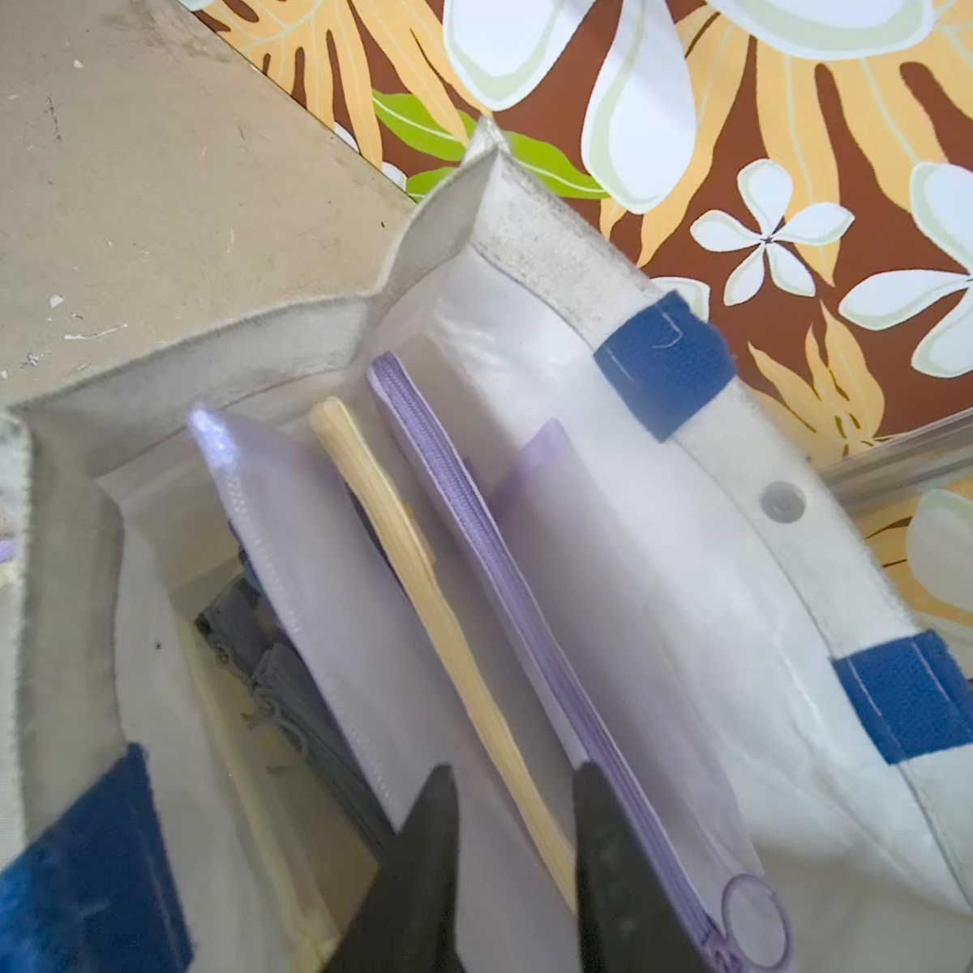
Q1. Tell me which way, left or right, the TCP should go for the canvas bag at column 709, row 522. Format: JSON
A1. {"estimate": "right"}

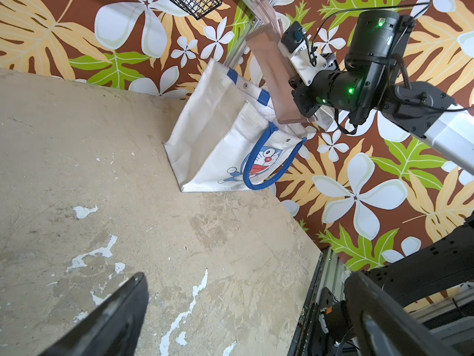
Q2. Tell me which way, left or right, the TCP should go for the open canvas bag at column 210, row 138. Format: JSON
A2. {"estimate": "left"}

